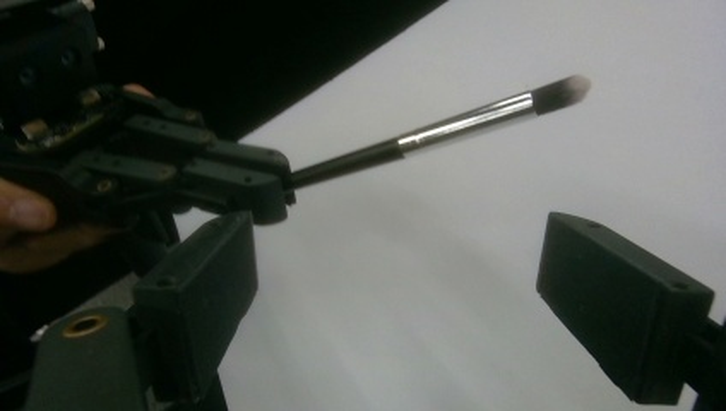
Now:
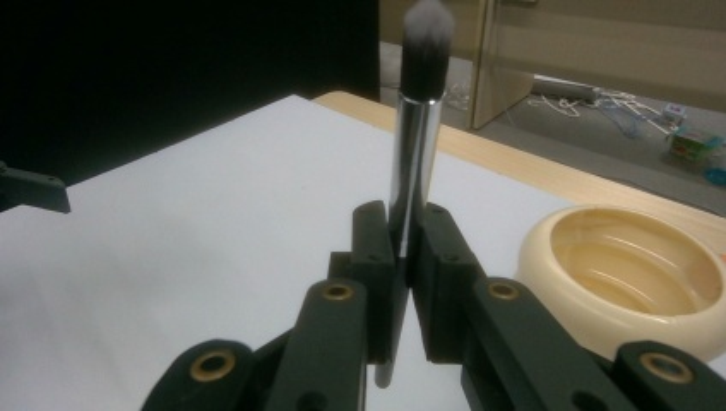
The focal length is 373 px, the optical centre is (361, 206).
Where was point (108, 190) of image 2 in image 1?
[304, 130]
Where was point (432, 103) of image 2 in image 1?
moved
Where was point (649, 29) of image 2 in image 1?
out of view
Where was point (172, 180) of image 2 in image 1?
[365, 109]
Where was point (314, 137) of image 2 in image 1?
[523, 31]
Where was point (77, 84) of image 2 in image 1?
[248, 43]
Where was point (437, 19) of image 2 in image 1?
moved
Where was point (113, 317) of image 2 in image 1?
[349, 259]
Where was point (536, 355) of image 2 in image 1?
on the gripper
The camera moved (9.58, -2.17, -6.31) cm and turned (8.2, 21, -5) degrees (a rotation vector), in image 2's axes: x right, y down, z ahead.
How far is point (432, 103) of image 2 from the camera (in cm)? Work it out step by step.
Match in image 1: it moved, so can't triangulate
Estimated depth ≈ 7.1 cm
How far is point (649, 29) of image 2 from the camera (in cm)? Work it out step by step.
Match in image 1: out of view, so can't triangulate
Estimated depth ≈ 131.9 cm
